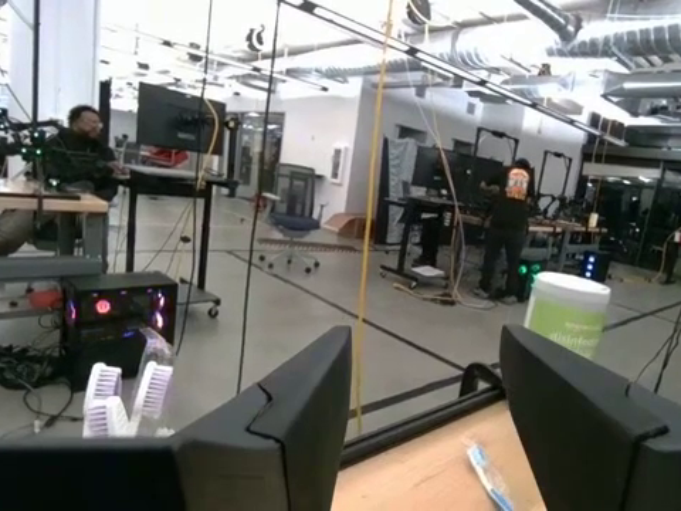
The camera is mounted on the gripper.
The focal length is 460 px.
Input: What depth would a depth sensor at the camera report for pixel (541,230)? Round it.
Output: About 481 cm.
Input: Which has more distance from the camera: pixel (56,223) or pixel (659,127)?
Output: Pixel (659,127).
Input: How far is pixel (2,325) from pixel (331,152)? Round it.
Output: About 424 cm.
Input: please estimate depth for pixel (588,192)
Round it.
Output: About 526 cm.
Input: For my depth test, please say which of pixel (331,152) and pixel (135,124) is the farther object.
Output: Pixel (331,152).
